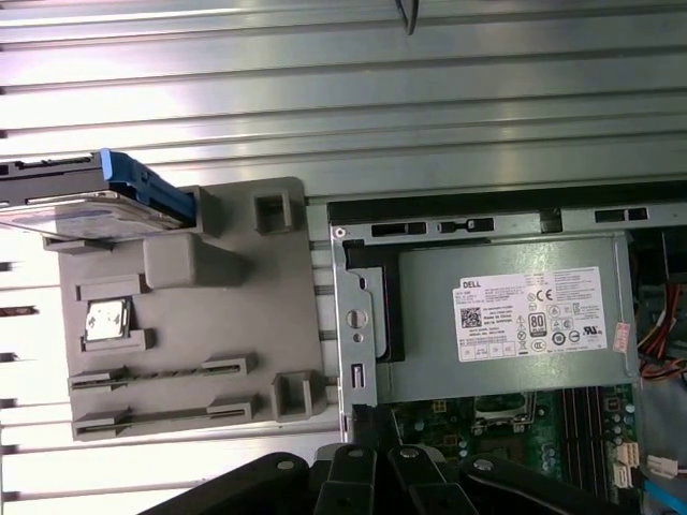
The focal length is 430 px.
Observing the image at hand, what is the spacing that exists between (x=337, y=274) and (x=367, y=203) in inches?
1.50

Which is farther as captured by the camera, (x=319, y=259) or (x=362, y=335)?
(x=319, y=259)

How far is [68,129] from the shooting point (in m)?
0.38

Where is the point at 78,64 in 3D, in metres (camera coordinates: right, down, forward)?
(-0.238, -0.179, 0.378)

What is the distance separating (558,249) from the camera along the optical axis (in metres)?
0.22

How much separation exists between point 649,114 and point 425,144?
0.21 metres

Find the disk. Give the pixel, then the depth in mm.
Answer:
(91, 205), 238 mm

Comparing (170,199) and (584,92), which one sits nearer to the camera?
(170,199)

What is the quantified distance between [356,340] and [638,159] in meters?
0.34

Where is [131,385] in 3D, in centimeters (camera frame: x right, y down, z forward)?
(-18.2, 10.5, 36.1)

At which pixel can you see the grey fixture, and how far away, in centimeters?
(184, 323), 36.3 centimeters

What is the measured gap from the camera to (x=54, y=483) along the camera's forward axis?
36.4cm

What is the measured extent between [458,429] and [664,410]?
19.0 centimetres

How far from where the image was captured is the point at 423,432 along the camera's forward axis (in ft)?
1.14

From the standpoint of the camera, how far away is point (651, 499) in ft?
1.14

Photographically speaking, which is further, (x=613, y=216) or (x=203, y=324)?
(x=203, y=324)

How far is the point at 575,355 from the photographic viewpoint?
21.6 centimetres

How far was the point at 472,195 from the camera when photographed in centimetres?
21.0

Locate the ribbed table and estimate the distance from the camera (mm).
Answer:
(429, 97), 382 mm

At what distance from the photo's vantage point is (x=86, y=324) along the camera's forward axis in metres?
0.35
